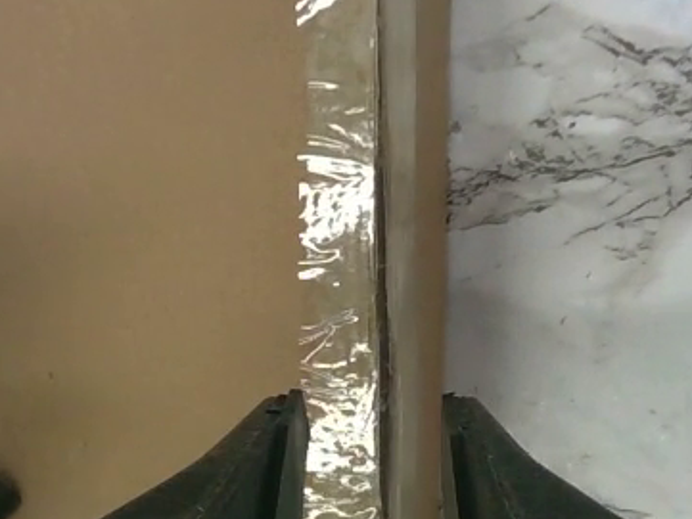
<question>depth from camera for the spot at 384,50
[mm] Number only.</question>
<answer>186</answer>
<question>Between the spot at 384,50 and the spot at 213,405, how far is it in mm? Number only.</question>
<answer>109</answer>
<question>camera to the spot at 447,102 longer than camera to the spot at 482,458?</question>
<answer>yep</answer>
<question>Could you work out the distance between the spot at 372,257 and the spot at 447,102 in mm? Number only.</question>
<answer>74</answer>
